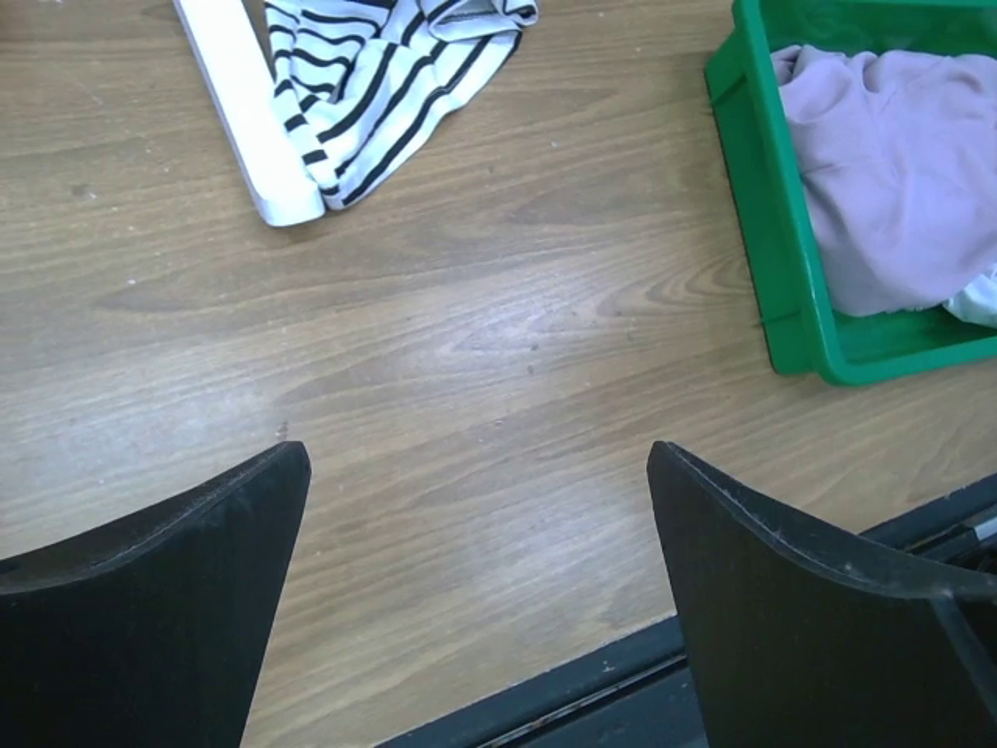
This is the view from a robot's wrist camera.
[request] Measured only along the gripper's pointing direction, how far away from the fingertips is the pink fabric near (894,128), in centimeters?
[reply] Approx. 30.3 centimeters
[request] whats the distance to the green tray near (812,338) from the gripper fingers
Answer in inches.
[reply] Approx. 10.8 inches
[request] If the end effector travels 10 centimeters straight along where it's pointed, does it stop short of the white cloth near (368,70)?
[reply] Yes
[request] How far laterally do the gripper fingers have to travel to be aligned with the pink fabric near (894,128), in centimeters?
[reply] 26.6 centimeters to the right
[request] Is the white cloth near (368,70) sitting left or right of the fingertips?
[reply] Left
